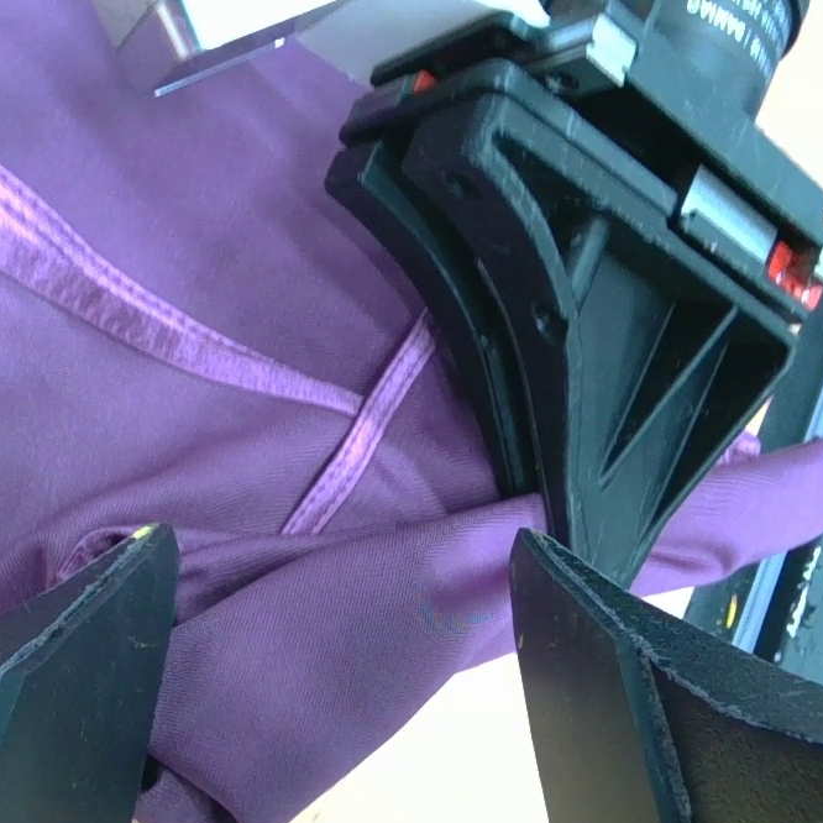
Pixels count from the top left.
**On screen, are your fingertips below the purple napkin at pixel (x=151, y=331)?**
Yes.

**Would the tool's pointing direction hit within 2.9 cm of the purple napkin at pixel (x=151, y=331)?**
No.

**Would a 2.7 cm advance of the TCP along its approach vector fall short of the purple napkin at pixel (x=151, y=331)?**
Yes.

